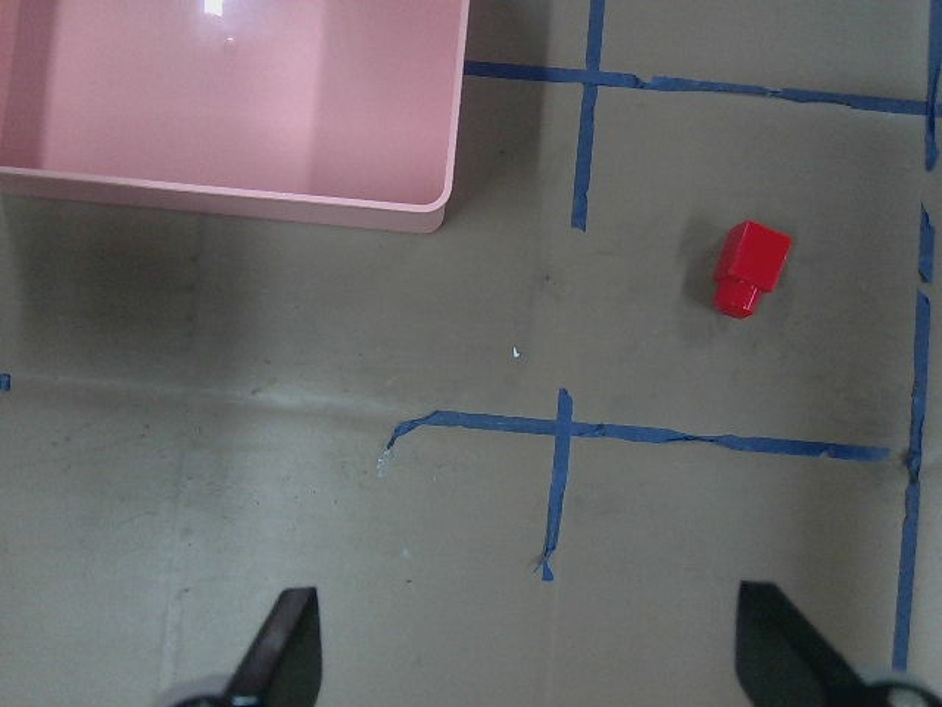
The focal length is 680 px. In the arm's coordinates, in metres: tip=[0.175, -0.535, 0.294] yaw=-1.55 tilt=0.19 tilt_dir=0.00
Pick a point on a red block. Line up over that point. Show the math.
Red block: pixel (751, 265)
Where the gripper would land: (493, 482)
Gap right in the picture ~ 0.165 m
Gap up in the picture ~ 0.136 m
Picture right, in the arm's axes = (cos(yaw), sin(yaw)) = (cos(-1.55), sin(-1.55)) = (0.021, -1.000)
Picture up, in the arm's axes = (-sin(yaw), cos(yaw)) = (1.000, 0.021)
Move = gap right * picture right + gap up * picture up = 0.165 * (0.021, -1.000) + 0.136 * (1.000, 0.021) = (0.139, -0.162) m
Target = tip + move = (0.175, -0.535) + (0.139, -0.162) = (0.314, -0.697) m
Distance to move = sqrt(0.139**2 + (-0.162)**2) = 0.213 m
Lined up before the move (within 0.02 m)? 0.213 >= 0.02, so no
